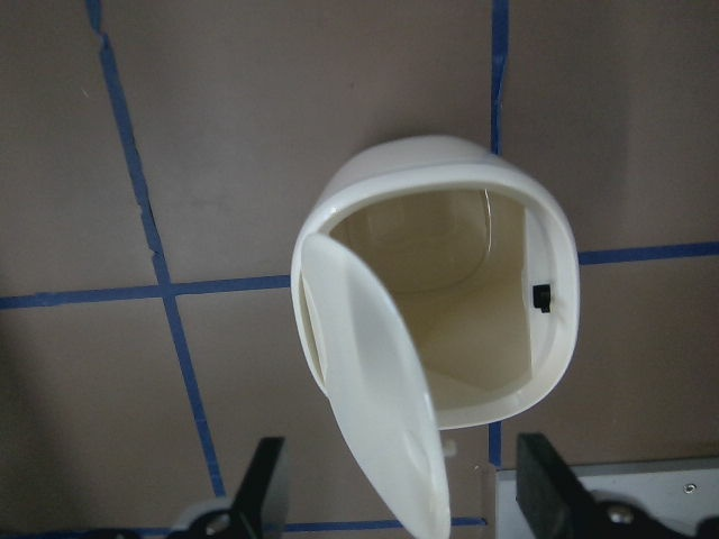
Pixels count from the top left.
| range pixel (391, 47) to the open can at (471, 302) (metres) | 0.168 |
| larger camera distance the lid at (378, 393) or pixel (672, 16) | pixel (672, 16) |
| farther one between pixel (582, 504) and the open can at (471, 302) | open can at (471, 302) |
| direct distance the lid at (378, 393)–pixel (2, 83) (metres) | 0.316 |
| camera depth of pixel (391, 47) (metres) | 0.315 |
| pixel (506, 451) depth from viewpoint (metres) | 0.424 |
